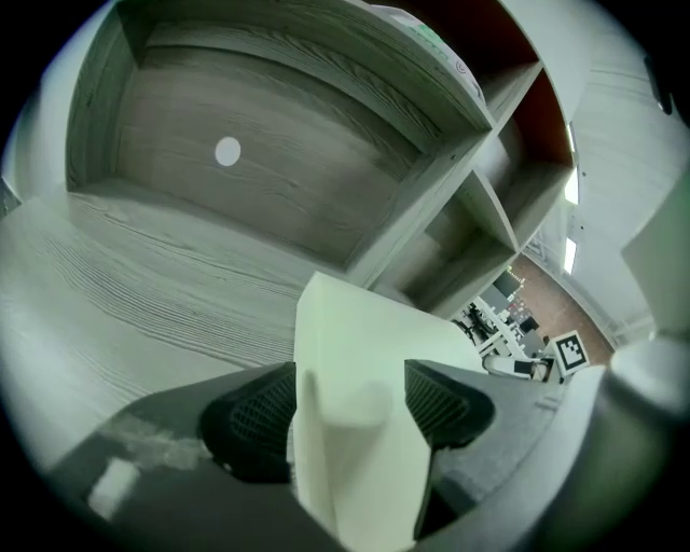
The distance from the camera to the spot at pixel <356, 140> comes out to 21.9 cm.
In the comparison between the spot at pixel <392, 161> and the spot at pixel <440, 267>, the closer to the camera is the spot at pixel <392, 161>.
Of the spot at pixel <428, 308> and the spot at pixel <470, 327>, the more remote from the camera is the spot at pixel <470, 327>.
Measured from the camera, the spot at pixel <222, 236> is 21.2 cm away.
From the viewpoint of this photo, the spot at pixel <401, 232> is 22.7 cm away.
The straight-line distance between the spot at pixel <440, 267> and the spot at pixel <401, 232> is 26.7 cm.
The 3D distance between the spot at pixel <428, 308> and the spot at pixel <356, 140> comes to 42.6 cm.
